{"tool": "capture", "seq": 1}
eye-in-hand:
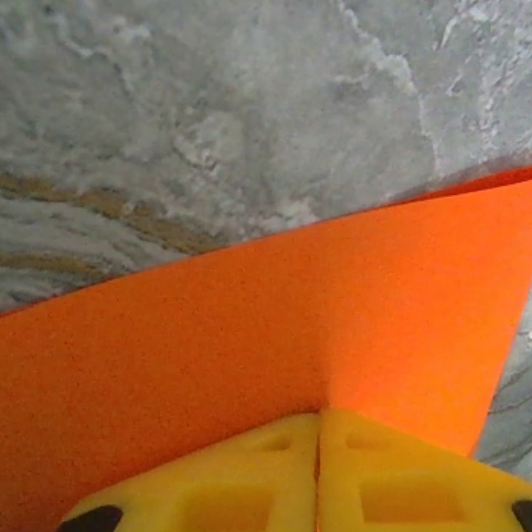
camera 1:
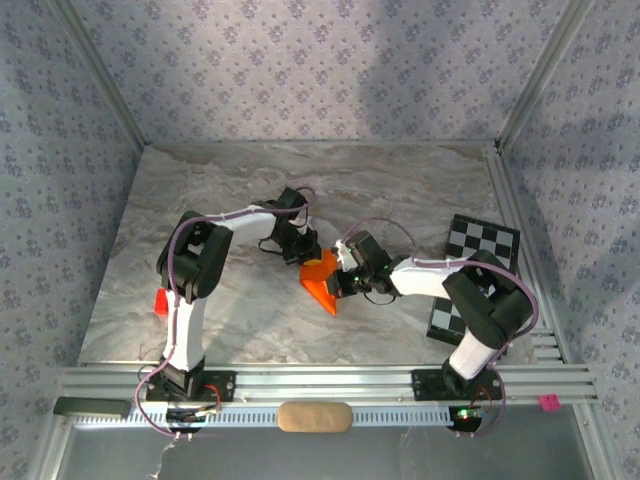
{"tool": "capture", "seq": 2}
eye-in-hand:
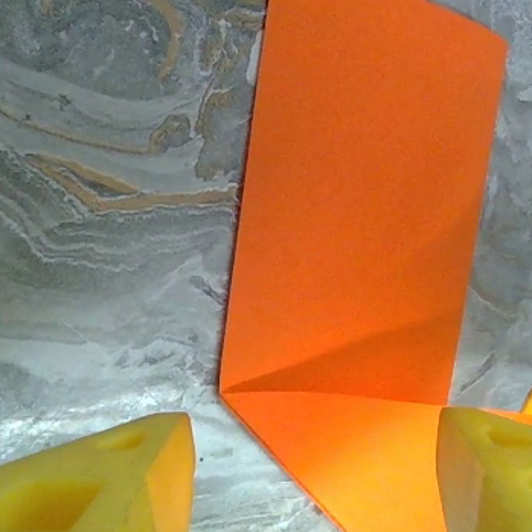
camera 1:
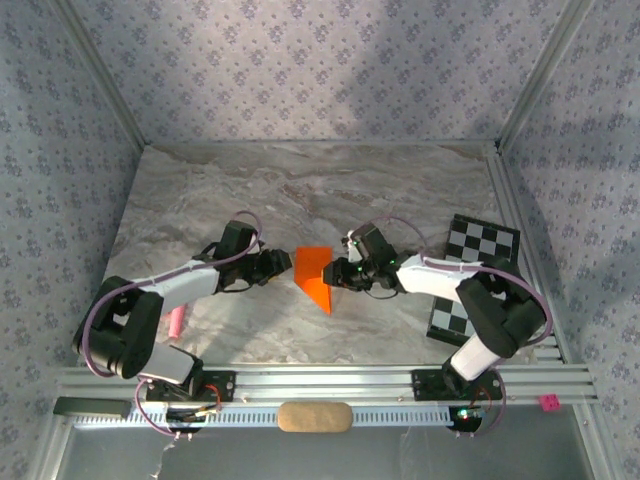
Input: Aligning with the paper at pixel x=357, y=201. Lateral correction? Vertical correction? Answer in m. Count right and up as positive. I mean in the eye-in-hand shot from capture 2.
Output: (0.012, 0.006)
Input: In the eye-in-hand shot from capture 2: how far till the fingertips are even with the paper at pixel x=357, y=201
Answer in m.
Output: 0.078
